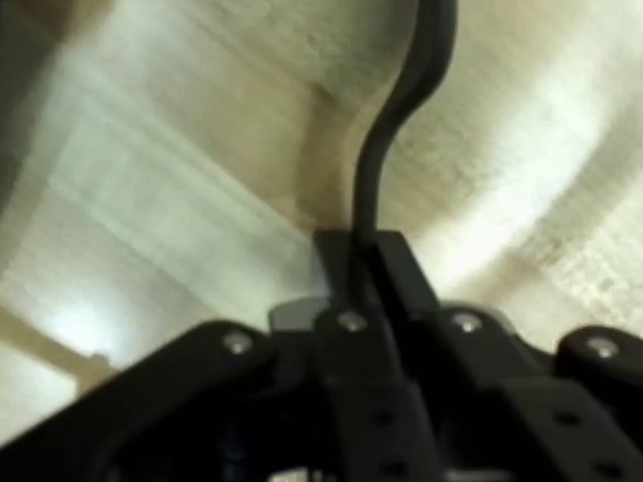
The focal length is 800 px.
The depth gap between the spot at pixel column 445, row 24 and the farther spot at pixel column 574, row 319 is 0.03 meters.
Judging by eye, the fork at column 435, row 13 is 0.15 meters from the camera.
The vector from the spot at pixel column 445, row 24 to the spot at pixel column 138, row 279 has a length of 0.08 meters.
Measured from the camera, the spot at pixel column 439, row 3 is 0.15 meters away.
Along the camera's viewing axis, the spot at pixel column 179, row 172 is 0.17 meters out.
